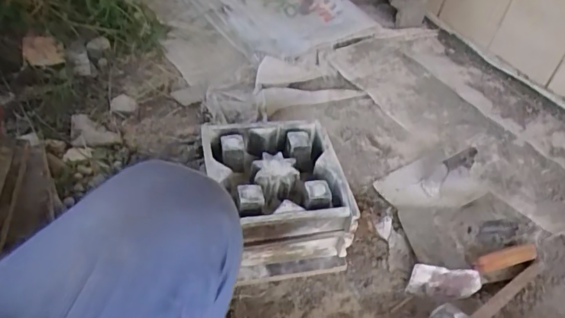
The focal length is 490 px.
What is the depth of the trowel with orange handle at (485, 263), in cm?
85.6
